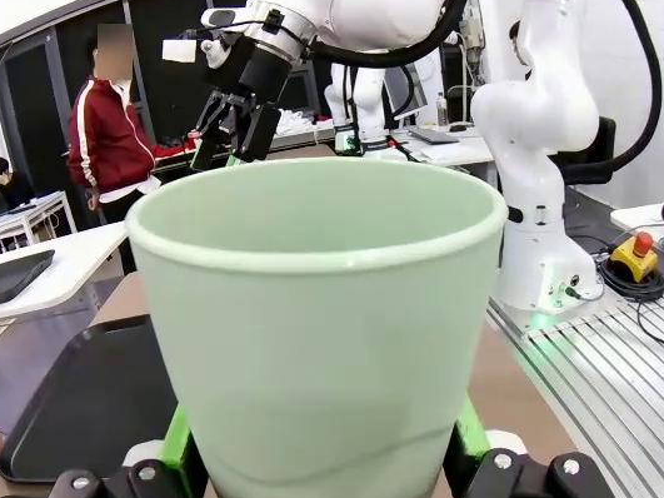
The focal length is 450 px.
Q1. Which is the far one, point (617, 98) or point (433, 35)? Reply in plain English.
A1. Point (617, 98), it's more distant.

Q2. Which is nearest the camera out of point (66, 11) and point (535, 353)? Reply in plain English.
A2. The closer one is point (535, 353).

Q3. Which is farther from the spot the photo was taken from, point (8, 330) or point (315, 466)? Reply in plain English.
A3. Looks like point (8, 330).

Q4. So how far away from us is point (253, 175) in this picture? Reply in plain English.
A4. I'd say 0.125 m.

Q5. What distance is there between point (433, 35) and point (66, 11)? Reply in plain English.
A5. Roughly 4.692 m.

Q6. What is the direct line distance between point (315, 466) and point (617, 98)? Reply in plain English.
A6. About 3.549 m, straight-line.

